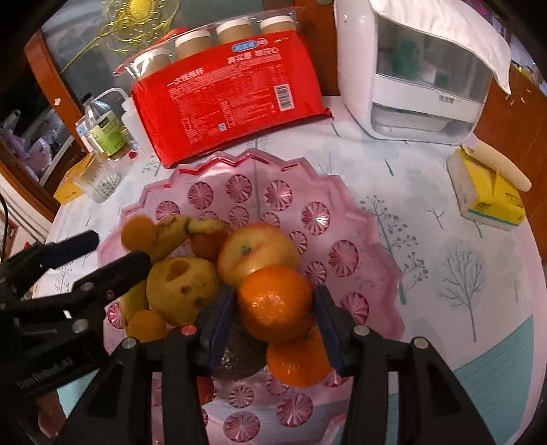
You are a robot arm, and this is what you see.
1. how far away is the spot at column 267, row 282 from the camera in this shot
~11.1 cm.
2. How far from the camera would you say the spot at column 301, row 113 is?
~28.3 cm.
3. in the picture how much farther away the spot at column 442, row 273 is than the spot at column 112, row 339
~3.7 cm.
